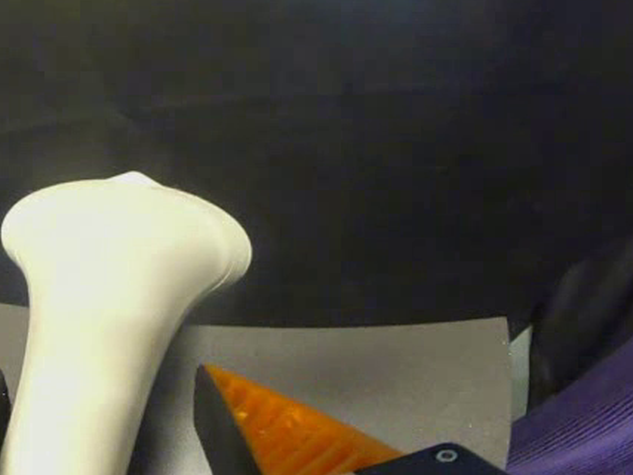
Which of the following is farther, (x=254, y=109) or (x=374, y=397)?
(x=254, y=109)

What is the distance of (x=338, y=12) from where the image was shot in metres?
0.514

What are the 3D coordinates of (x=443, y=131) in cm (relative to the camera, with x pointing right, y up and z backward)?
(18.1, 14.9, -63.2)

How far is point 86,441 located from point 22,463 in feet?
0.064

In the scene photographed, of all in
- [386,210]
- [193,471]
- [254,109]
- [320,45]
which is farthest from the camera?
[386,210]

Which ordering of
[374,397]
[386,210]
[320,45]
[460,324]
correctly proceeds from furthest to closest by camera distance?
1. [386,210]
2. [320,45]
3. [460,324]
4. [374,397]

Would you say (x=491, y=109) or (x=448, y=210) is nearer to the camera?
(x=491, y=109)

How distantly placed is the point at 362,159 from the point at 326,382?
0.498 meters

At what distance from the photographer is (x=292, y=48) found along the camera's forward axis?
1.800ft

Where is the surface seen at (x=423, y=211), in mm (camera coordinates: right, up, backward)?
(166, 39, -733)

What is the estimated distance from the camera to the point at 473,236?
792mm

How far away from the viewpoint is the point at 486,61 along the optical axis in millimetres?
556

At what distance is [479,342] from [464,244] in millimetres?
616

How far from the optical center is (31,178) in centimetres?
63.4

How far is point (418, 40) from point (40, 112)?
52.3 centimetres

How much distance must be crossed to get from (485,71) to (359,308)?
0.519 meters

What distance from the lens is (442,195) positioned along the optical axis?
712 mm

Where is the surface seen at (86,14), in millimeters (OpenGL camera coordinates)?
(-258, 314, -481)

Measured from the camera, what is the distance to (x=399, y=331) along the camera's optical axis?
0.217m

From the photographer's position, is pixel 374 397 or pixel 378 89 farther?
pixel 378 89

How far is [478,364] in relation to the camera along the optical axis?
206 millimetres

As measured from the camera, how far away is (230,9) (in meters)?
0.509

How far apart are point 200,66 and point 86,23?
158mm
